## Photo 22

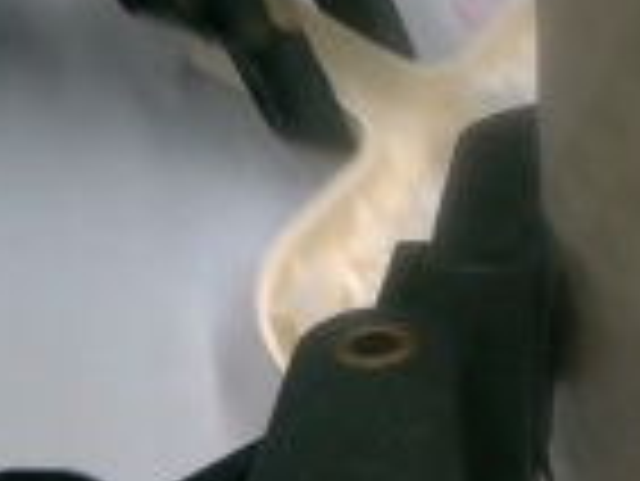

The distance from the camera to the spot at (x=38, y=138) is 305 millimeters.
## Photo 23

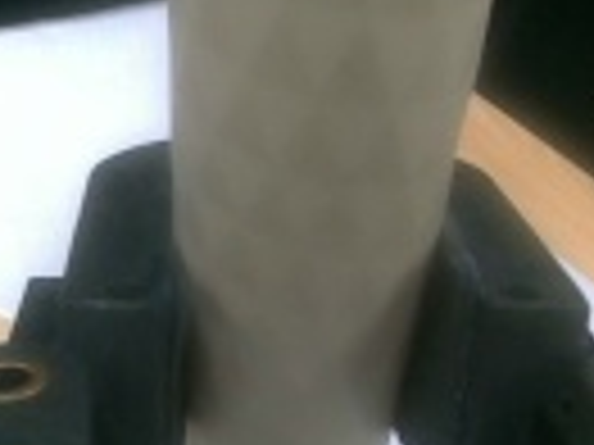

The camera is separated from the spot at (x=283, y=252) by 80 millimeters.
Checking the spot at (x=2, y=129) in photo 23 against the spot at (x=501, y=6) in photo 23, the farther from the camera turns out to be the spot at (x=501, y=6) in photo 23.
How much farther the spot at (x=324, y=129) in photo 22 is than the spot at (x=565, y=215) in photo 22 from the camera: 191 millimeters.
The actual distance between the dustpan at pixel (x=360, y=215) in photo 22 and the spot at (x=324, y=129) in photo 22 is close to 26 millimeters.
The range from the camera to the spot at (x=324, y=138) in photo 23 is 72 millimeters.
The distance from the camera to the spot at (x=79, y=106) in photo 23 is 422 millimeters.
